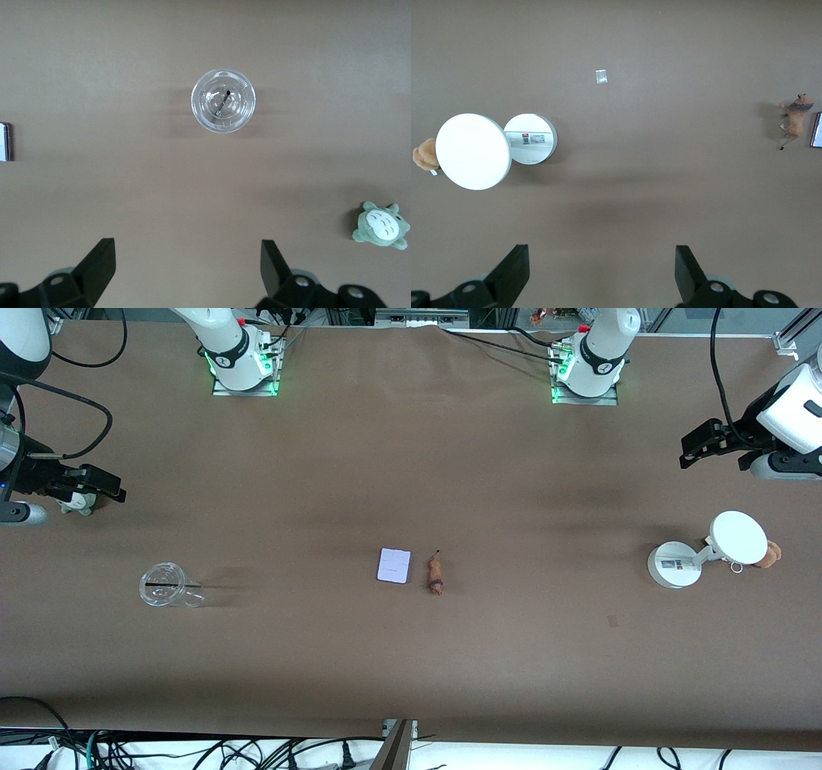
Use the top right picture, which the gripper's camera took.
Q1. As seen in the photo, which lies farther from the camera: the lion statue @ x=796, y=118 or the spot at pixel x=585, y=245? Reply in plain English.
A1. The more distant is the spot at pixel x=585, y=245.

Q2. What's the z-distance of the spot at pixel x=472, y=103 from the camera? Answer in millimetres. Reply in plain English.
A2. 591 millimeters, roughly.

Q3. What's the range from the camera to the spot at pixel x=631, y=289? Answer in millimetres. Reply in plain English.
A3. Approximately 666 millimeters.

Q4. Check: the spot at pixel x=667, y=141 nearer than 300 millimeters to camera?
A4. no

